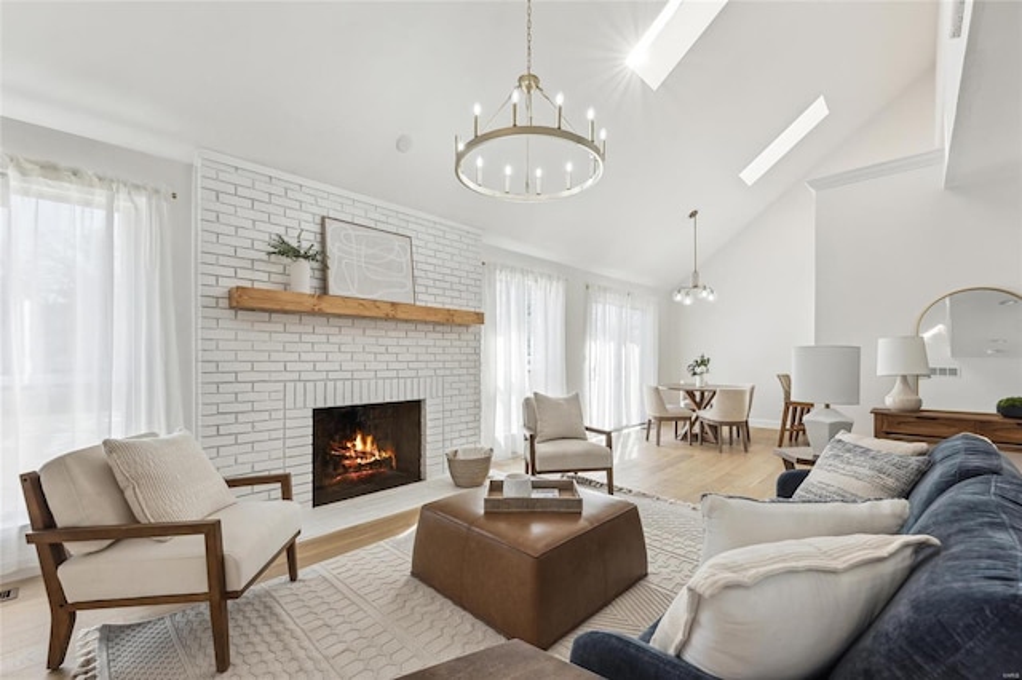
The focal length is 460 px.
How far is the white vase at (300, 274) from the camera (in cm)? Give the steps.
Edges: (299, 258), (299, 293)
Real size ≈ 23.9 cm
Apparent size = 293 - 258 = 35 px
Depth = focal length · real size / apparent size = 460 · 23.9 / 35 = 314.1 cm
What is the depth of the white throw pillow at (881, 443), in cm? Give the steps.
Edges: (834, 437), (928, 451)
Real size ≈ 39.6 cm
Apparent size = √((928 - 834)² + (451 - 437)²) = 95 px
Depth = focal length · real size / apparent size = 460 · 39.6 / 95 = 191.7 cm
